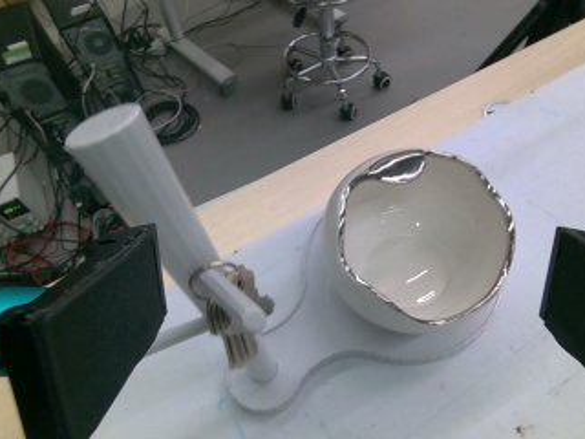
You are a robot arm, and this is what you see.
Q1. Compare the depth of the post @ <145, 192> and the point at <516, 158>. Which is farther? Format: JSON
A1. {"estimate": "point at <516, 158>"}

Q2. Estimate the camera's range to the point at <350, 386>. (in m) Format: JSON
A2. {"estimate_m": 0.302}

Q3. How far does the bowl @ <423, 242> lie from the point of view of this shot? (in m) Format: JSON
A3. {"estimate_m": 0.336}

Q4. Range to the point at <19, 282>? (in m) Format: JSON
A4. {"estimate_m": 1.079}

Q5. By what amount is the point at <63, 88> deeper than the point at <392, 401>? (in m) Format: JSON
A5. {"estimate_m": 0.999}

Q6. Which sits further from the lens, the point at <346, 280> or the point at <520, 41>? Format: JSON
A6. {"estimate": "point at <520, 41>"}

